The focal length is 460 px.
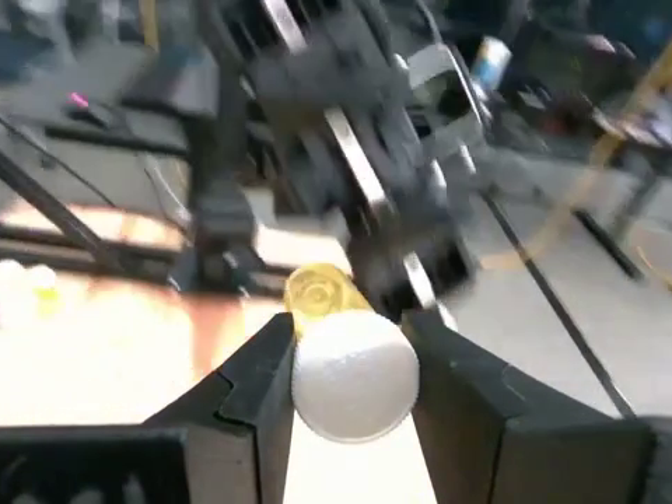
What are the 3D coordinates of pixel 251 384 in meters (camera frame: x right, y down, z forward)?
(-0.013, 0.020, 0.067)

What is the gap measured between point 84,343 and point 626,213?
347.2 centimetres

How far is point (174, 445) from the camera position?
3.3 cm

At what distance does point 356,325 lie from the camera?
0.297 feet

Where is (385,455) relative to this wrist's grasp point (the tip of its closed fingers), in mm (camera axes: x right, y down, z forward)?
(55, 229, 444)

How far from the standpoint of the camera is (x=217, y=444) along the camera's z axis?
43mm

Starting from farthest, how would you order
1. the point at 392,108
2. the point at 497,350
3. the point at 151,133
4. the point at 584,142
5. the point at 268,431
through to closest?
the point at 584,142
the point at 497,350
the point at 151,133
the point at 392,108
the point at 268,431

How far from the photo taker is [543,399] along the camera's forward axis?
0.066 m

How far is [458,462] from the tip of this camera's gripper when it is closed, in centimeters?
4.2

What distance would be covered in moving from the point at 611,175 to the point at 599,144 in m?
2.116

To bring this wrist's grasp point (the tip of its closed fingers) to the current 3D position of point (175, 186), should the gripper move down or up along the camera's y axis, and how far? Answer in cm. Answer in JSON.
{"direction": "up", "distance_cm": 15.1}

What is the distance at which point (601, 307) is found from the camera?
2.549m

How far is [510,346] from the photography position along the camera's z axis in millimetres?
2108

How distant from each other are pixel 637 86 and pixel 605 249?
106.8cm

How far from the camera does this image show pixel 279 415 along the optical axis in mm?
74

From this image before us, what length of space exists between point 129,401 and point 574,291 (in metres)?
2.620

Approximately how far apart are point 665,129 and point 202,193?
292.2cm

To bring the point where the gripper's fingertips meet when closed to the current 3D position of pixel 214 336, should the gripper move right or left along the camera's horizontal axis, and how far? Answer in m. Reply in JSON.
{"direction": "left", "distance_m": 0.176}

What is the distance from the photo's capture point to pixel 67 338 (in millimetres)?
569

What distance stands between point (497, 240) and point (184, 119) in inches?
92.13

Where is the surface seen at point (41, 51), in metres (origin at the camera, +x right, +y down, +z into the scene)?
(-1.474, -1.004, 2.161)

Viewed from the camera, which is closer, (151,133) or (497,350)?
(151,133)

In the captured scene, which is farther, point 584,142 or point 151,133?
point 584,142

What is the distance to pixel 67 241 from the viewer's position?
2.232 ft

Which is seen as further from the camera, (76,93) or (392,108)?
(76,93)

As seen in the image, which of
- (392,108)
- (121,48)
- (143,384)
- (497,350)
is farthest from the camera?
(497,350)

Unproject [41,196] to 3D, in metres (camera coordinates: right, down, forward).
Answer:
(-0.396, -0.074, 0.583)
